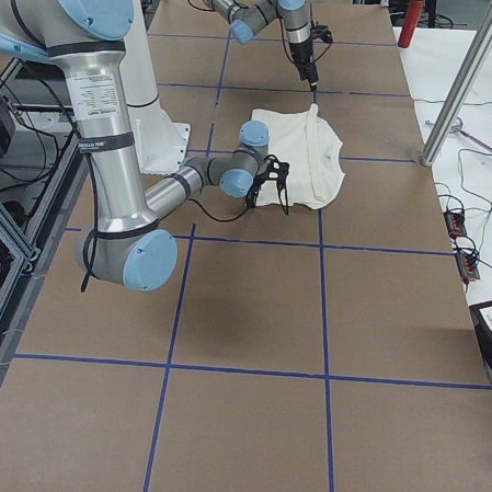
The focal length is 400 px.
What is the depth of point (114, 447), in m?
0.911
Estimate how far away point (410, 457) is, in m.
0.901
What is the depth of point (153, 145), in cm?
141.2
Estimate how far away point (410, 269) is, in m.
1.186
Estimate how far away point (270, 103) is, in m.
1.639
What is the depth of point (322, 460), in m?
0.897
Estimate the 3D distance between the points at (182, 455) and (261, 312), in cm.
39.5
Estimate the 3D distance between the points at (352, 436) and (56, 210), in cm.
212.5
